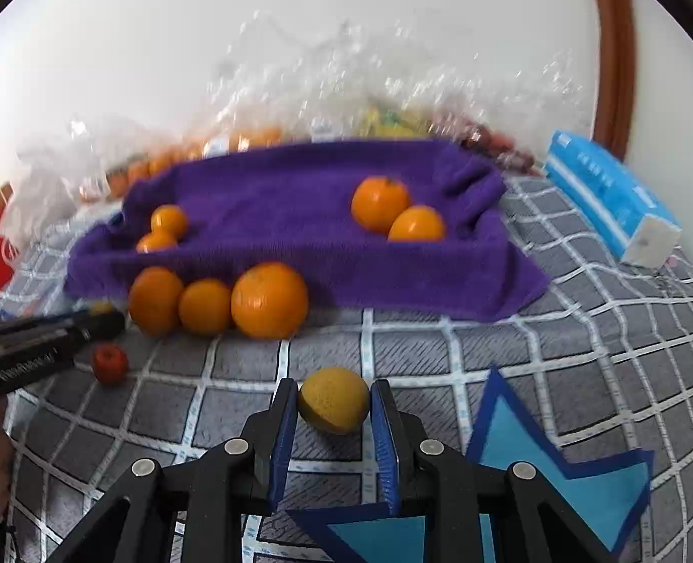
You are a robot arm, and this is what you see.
Estimate how far from the lens the spot at pixel (173,138) is. (Unit: m) Format: JSON
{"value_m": 0.452}
What's the range from the camera to the spot at pixel (212,472), in m? Format: JSON
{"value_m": 0.059}
Could you figure out which of the spot at pixel (289,418) and the spot at pixel (104,138) is farther away? Format: JSON
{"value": "spot at pixel (104,138)"}
